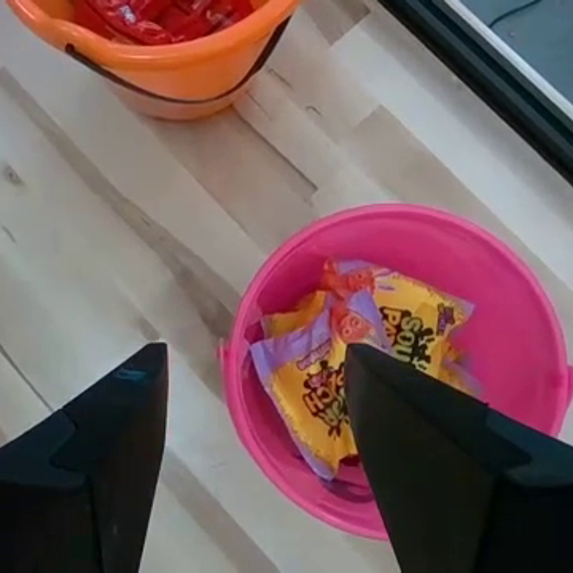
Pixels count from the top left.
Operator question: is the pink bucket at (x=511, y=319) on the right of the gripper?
yes
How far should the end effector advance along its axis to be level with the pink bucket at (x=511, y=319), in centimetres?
Still 12.8 centimetres.
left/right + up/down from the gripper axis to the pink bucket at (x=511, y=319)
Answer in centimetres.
Move the gripper 12.8 centimetres to the right and 4.7 centimetres down.
